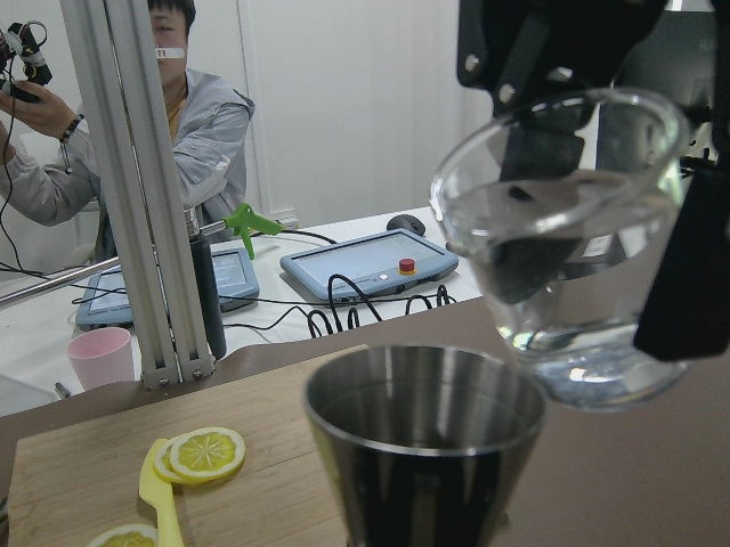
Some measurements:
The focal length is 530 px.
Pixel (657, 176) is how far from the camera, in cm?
roughly 16.7 cm

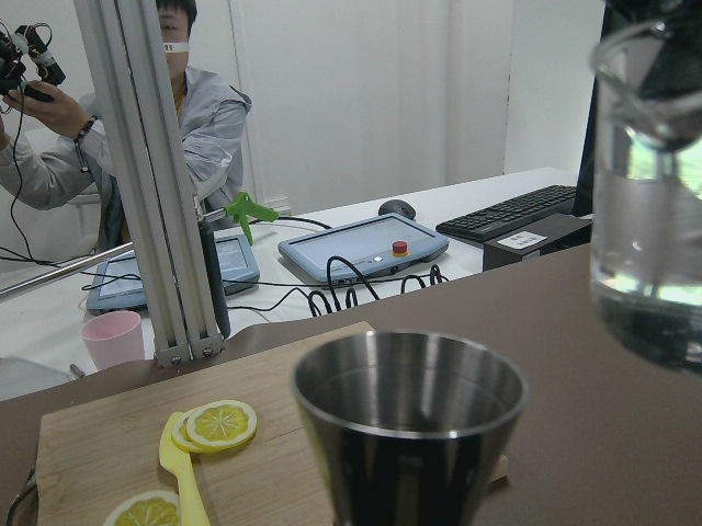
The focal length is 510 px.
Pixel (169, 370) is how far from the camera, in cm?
roughly 52.8 cm

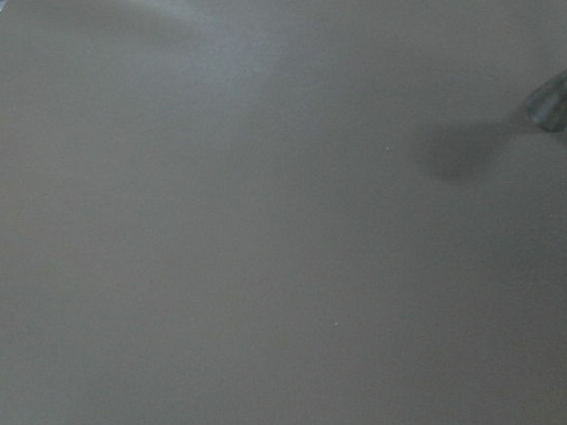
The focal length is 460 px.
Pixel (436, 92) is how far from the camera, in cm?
roughly 37.7 cm

